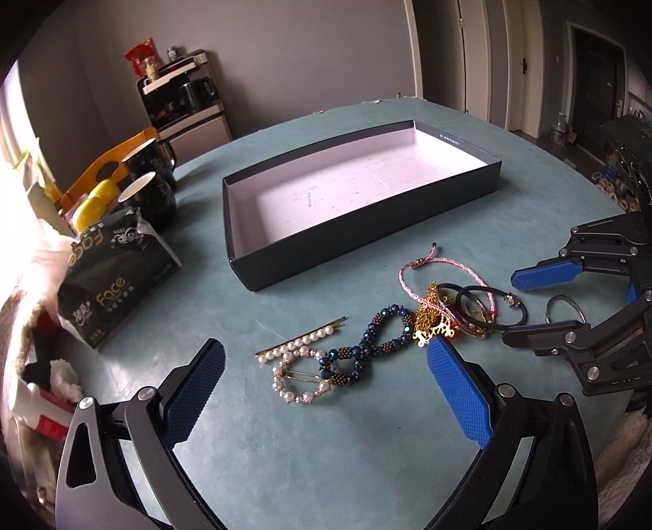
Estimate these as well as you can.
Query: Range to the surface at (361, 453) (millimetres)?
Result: about 112 mm
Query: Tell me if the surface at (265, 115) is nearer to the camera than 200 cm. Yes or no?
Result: yes
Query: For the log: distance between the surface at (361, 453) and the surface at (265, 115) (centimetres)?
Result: about 153.0 cm
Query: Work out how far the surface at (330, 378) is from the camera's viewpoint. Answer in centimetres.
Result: about 13.5 cm
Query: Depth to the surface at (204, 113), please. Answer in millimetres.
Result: about 826 mm
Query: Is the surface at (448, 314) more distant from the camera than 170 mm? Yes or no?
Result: no
